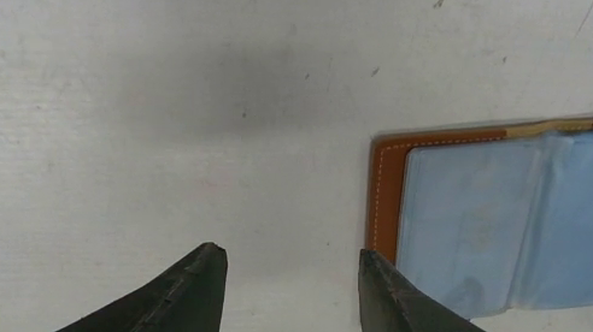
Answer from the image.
Could you work out how far sideways the hand has to go to line up with the brown cover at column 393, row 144? Use meters. Digits only. Use signs: + is right. +0.039
What is the projected distance from the fingertips to the brown cover along the approach direction? Use meters. Digits only. 0.071
